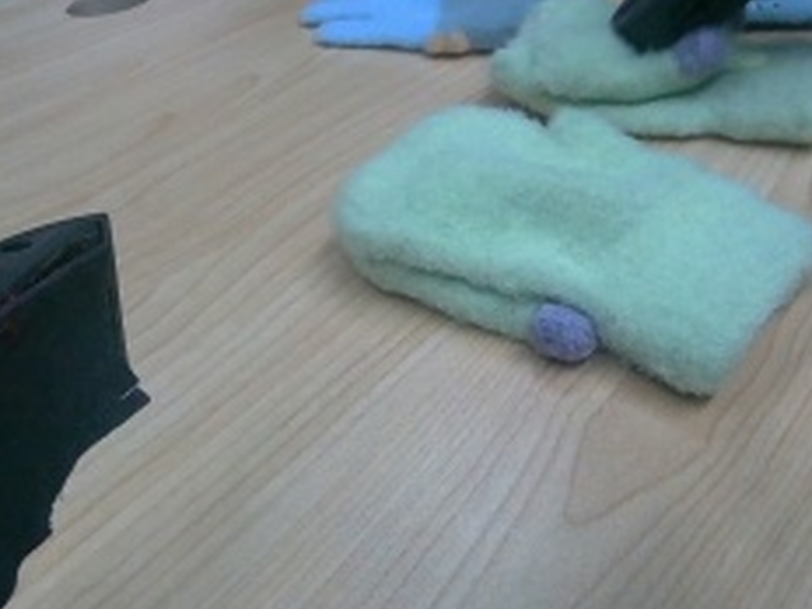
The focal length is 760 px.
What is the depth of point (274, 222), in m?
0.236
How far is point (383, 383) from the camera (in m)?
0.177
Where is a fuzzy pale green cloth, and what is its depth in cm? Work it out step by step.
Pixel: (509, 215)
Edges: (377, 157), (767, 313)
Span in the image = sqrt((767 - 377)**2 + (313 - 157)**2) = 420 px
Actual span ~ 10.4 cm
Depth = focal length * actual span / span in the image = 760 * 10.4 / 420 = 18.8 cm
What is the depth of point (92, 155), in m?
0.284
